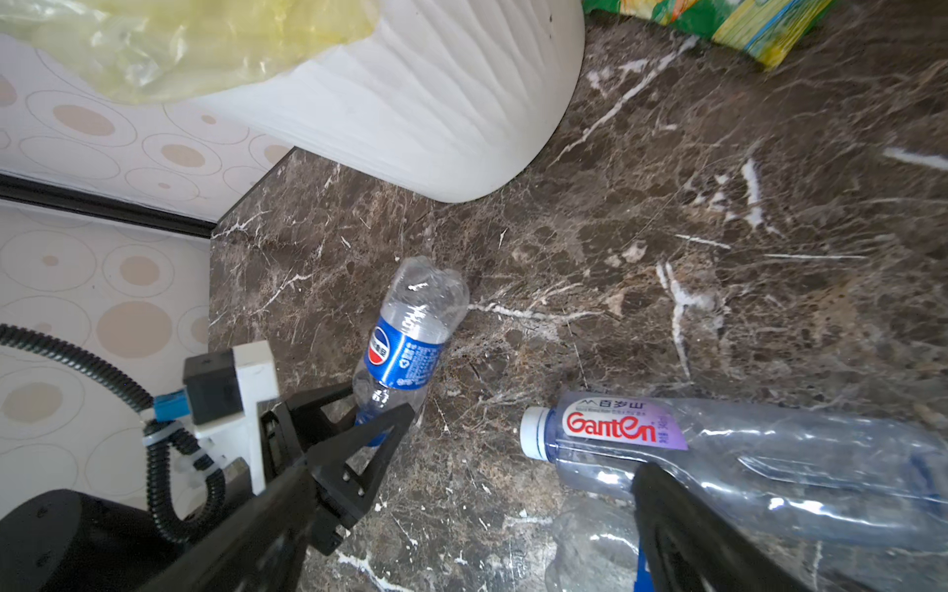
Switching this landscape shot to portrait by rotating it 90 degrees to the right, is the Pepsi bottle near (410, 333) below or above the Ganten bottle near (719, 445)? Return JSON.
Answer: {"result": "above"}
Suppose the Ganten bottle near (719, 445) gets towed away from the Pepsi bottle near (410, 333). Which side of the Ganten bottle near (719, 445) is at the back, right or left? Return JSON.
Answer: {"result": "left"}
